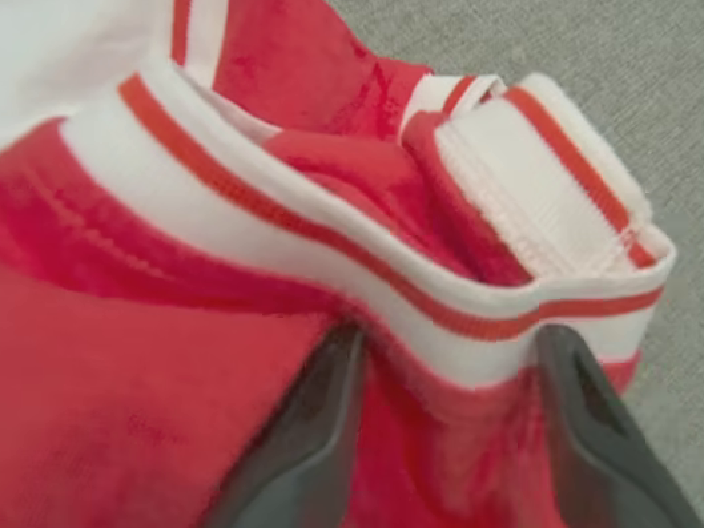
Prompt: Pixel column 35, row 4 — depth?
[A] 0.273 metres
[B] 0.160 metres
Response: B

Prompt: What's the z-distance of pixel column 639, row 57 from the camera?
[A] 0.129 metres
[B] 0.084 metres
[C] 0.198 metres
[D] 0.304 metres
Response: C

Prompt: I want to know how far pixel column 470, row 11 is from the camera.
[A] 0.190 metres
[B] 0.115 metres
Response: A

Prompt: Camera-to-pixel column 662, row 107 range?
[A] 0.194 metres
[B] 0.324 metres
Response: A

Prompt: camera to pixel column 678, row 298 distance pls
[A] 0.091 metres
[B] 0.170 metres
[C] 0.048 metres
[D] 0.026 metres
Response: B

